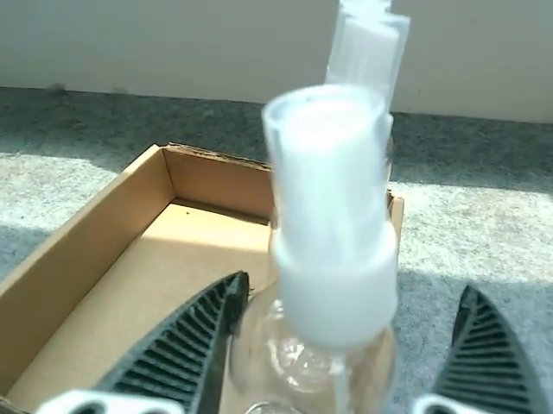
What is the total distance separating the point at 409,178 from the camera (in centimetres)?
29.2

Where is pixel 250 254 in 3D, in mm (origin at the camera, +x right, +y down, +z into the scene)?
(-21, 28, 228)

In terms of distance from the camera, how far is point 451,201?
0.273 meters

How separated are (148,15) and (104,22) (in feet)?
0.137

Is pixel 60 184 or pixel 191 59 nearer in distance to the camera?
pixel 60 184

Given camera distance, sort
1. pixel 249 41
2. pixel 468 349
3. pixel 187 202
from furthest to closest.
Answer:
pixel 249 41
pixel 187 202
pixel 468 349

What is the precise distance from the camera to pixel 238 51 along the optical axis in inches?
13.71

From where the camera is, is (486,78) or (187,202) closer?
(187,202)

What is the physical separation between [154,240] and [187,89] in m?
0.197

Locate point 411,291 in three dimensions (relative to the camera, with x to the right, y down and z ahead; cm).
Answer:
(6.9, 4.6, 21.4)

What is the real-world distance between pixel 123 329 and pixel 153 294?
23mm

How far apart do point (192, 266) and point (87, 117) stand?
21.1 centimetres

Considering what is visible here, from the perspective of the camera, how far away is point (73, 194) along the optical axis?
0.878 feet

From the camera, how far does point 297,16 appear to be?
32.5cm

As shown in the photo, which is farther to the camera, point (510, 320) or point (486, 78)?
point (486, 78)

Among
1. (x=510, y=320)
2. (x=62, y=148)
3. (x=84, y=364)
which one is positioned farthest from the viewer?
(x=62, y=148)

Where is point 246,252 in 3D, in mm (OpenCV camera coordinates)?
(-23, 27, 229)

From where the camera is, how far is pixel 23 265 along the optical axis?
0.550 feet

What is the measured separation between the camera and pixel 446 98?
36.0 centimetres

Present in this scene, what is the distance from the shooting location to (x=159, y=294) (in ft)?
0.674

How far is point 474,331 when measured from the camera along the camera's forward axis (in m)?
0.096

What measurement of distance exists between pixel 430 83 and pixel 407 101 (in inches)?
0.97

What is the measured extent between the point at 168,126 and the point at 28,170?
0.110 m
